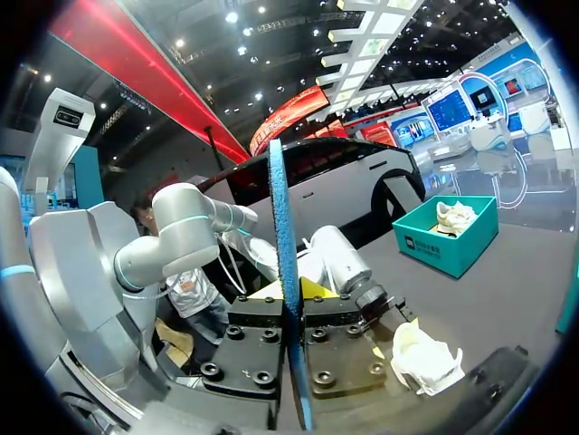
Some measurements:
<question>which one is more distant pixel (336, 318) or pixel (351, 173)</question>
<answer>pixel (351, 173)</answer>
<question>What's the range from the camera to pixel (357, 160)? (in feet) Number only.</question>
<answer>8.7</answer>
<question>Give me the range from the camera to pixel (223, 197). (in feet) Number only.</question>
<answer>8.8</answer>
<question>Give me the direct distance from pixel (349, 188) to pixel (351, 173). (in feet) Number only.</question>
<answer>0.7</answer>
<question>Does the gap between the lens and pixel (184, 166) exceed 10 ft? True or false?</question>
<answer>true</answer>
